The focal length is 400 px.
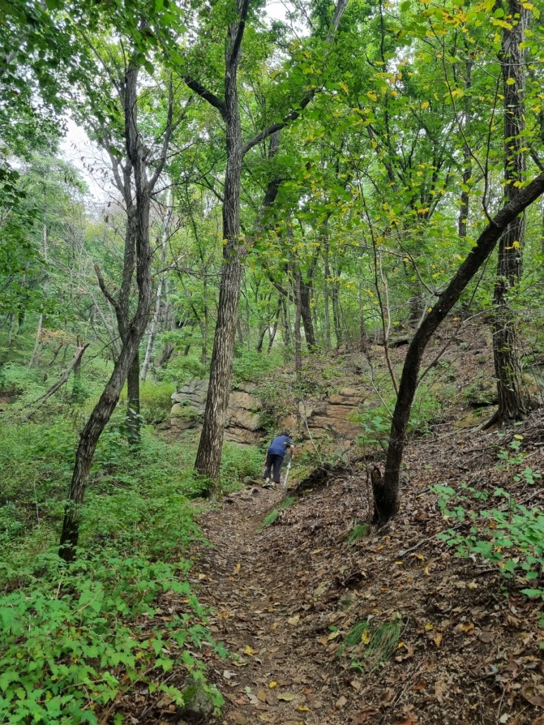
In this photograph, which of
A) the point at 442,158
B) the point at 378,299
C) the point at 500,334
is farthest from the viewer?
the point at 442,158

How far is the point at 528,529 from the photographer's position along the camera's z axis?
2.84m

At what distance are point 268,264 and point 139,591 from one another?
4.14 m

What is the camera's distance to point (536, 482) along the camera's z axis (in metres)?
4.14

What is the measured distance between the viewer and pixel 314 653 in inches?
144

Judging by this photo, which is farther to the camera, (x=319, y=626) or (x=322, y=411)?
(x=322, y=411)

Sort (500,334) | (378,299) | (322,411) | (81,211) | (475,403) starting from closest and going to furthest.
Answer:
(378,299) < (500,334) < (475,403) < (322,411) < (81,211)

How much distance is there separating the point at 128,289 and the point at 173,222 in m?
11.4

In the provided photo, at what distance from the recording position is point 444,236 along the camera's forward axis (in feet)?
14.5

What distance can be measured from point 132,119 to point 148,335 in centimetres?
1496

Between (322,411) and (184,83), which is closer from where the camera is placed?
(184,83)

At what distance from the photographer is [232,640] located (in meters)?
3.98

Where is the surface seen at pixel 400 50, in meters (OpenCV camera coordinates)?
(5.25, -12.78, 16.58)

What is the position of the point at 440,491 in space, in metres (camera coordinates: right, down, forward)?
(1.42, 1.09, 3.41)

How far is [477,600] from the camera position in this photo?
121 inches

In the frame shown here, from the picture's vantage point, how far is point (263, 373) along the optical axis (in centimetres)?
1702

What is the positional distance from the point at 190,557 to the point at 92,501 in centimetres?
150

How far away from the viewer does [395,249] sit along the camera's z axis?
19.6 feet

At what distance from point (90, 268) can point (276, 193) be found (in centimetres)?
1944

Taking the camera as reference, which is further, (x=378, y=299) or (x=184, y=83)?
(x=184, y=83)

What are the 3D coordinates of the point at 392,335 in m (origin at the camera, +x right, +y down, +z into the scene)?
(4.87, -1.11, 16.38)

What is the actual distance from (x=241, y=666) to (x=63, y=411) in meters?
13.6

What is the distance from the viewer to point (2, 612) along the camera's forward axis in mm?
2238
